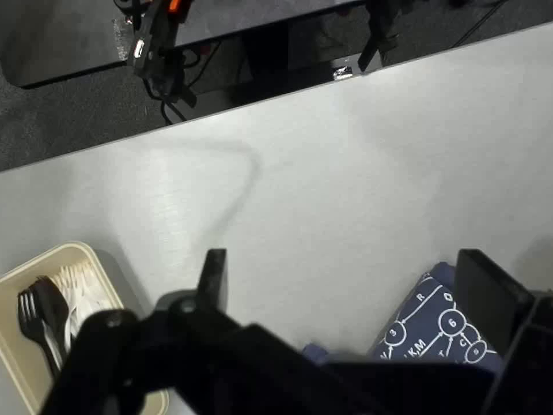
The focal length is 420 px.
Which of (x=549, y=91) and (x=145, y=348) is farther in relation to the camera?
(x=549, y=91)

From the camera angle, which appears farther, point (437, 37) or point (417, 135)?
point (437, 37)

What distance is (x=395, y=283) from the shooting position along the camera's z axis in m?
0.497

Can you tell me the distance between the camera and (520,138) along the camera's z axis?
490 mm

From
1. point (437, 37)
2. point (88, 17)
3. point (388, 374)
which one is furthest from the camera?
point (437, 37)

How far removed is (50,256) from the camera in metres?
0.468

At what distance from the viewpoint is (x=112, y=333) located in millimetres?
100

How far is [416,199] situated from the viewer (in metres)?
0.496

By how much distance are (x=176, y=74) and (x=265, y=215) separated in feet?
0.652

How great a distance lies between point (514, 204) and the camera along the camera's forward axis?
492mm

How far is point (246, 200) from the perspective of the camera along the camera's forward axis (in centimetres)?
50.4

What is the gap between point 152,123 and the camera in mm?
1325

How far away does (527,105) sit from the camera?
489 millimetres

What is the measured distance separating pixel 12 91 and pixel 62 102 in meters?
0.174

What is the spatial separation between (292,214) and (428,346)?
202 mm

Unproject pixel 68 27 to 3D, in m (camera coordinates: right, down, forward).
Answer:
(-0.240, -0.208, 0.480)

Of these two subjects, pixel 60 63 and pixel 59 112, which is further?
pixel 59 112

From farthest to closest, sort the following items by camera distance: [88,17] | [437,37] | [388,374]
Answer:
[437,37] > [88,17] > [388,374]

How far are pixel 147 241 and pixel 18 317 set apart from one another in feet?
0.581

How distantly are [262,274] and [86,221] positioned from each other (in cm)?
22.8

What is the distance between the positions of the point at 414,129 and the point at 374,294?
0.646 feet

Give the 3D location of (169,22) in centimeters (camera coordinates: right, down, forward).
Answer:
(-11.5, -19.9, 45.1)

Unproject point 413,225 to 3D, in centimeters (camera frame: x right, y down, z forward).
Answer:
(15.8, 2.1, 49.6)
